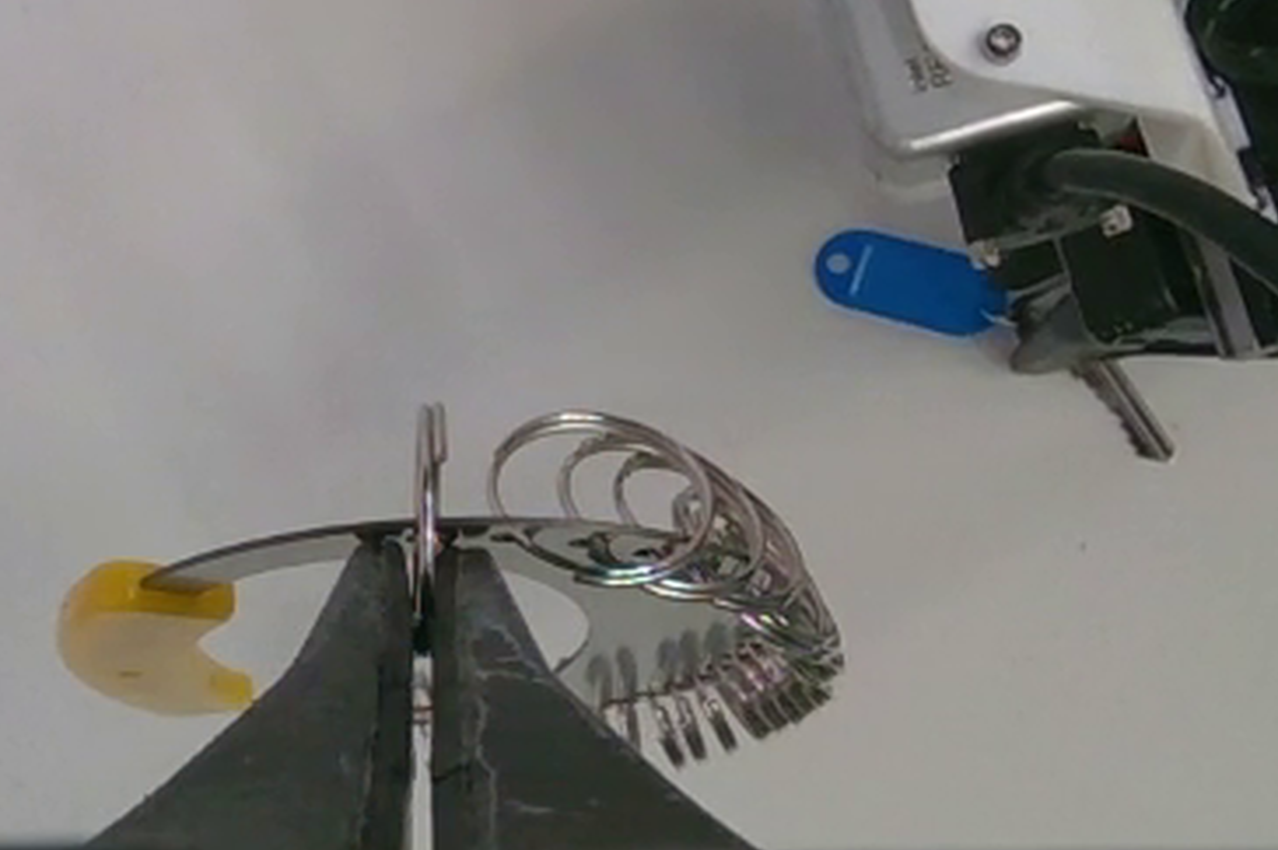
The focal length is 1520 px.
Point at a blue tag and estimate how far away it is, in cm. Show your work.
Position in the image: (894, 281)
Edges: (817, 257), (1003, 308)
Apparent size = √((1003 - 817)² + (308 - 257)²) = 193 px
True size ≈ 4.8 cm
Distance from the camera = focal length · true size / apparent size = 1520 · 4.8 / 193 = 37.8 cm
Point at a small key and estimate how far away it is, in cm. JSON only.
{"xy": [1108, 379], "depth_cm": 36.6}
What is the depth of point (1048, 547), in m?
0.358
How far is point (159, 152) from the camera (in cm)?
45.6
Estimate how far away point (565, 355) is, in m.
0.403
